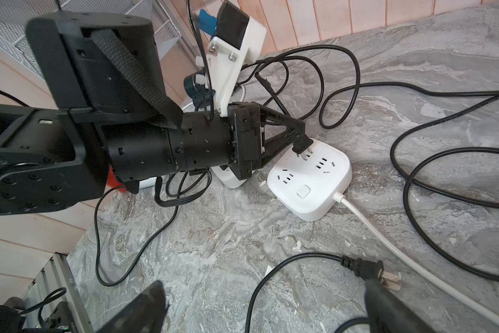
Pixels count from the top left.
[request] In this wrist-cam shot, is the white square power strip at (307,176) on the left or the right side of the fingers? Reply in plain English.
[reply] Compared with the jaws, the white square power strip at (307,176) is off to the right.
[request] How far must I push the gripper forward so the fingertips line up with the white square power strip at (307,176)? Reply in plain English.
[reply] Measured along the approach axis, the fingertips are short of the white square power strip at (307,176) by 18.2 cm.
